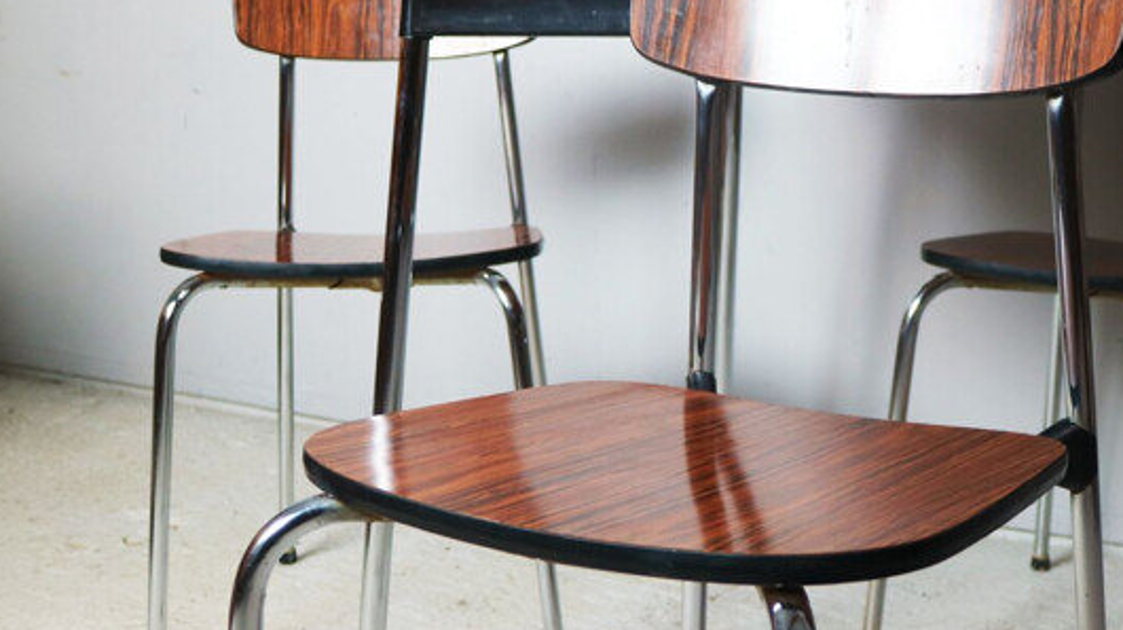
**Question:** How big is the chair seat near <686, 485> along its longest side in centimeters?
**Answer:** ~43 centimeters

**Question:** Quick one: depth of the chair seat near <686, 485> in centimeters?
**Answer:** ~144 centimeters

